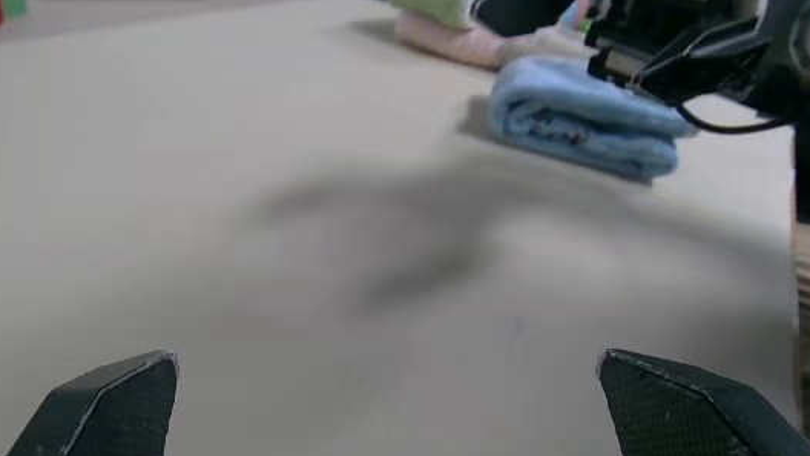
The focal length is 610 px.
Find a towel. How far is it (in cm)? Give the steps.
Location: (549, 108)
Edges: (495, 88), (673, 139)
Size in the image = sqrt((673 - 495)^2 + (139 - 88)^2) = 185 px
Real size: about 13.7 cm
Depth = focal length * real size / size in the image = 610 * 13.7 / 185 = 45.2 cm
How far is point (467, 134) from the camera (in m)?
0.477
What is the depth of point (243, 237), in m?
0.290
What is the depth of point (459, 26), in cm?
62.6
